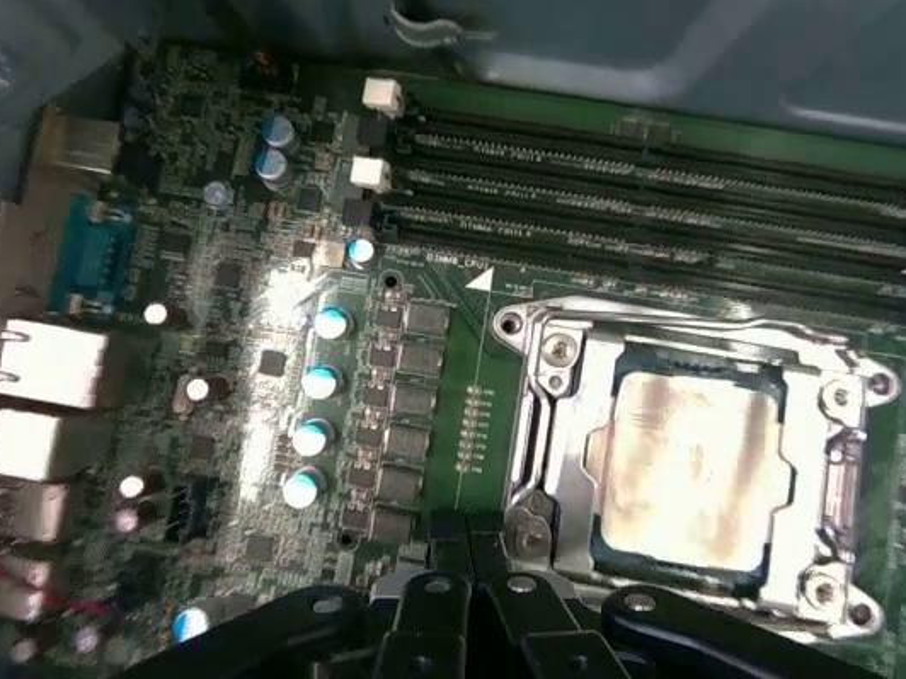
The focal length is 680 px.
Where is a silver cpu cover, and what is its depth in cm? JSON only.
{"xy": [699, 473], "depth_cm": 16.0}
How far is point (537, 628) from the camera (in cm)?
9.9
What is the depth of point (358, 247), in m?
0.170
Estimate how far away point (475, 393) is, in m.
0.172
